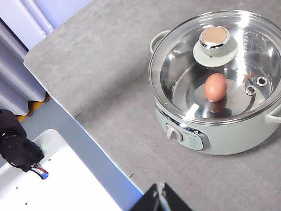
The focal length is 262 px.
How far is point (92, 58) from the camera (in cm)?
71.8
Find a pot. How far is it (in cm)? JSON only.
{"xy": [229, 120], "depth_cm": 39.2}
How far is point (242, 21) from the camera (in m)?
0.465
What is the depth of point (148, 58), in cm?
67.3
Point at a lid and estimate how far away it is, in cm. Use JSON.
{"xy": [219, 55], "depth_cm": 40.5}
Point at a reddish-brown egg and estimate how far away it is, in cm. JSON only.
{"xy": [215, 87], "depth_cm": 47.7}
